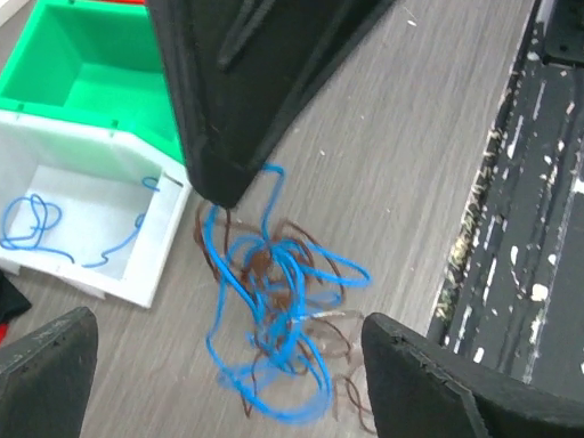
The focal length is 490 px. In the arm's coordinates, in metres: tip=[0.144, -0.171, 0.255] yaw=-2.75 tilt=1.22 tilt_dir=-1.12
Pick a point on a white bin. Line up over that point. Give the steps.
White bin: at (96, 172)
Spot straight below the gripper: (287, 390)
Error right in the picture ≈ -0.165 m
Error up in the picture ≈ 0.193 m
Picture right, in the arm's axes = (cos(yaw), sin(yaw)) = (cos(-2.75), sin(-2.75)) = (-0.924, -0.382)
Picture up, in the arm's axes = (-sin(yaw), cos(yaw)) = (0.382, -0.924)
Move = error right * picture right + error up * picture up = -0.165 * (-0.924, -0.382) + 0.193 * (0.382, -0.924) = (0.226, -0.115) m
Goal = tip + move = (0.144, -0.171) + (0.226, -0.115) = (0.370, -0.286) m
Distance to move = sqrt(0.226^2 + (-0.115)^2) = 0.254 m
Lined up already (within 0.02 m)? 0.254 >= 0.02, so no
